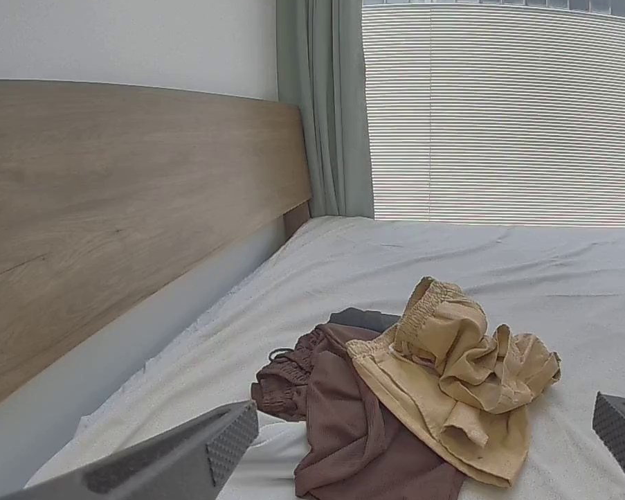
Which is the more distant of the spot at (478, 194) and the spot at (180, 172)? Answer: The spot at (478, 194)
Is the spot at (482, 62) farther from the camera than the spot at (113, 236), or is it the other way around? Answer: The spot at (482, 62)
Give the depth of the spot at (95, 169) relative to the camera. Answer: About 0.58 m
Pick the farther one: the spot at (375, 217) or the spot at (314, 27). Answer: The spot at (375, 217)
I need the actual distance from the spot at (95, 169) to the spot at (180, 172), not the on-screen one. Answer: About 0.23 m
